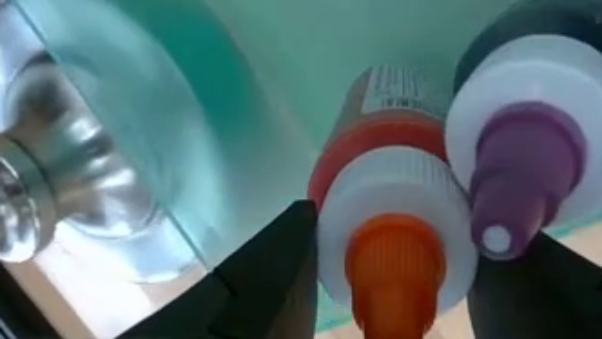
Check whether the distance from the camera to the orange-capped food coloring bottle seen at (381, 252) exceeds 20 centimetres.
no
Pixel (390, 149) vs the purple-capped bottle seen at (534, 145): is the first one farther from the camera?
yes
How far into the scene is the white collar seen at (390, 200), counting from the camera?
about 8.8 centimetres
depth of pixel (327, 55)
about 21.0 centimetres
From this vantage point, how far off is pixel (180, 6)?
about 22.0 centimetres
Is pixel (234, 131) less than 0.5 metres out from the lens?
yes
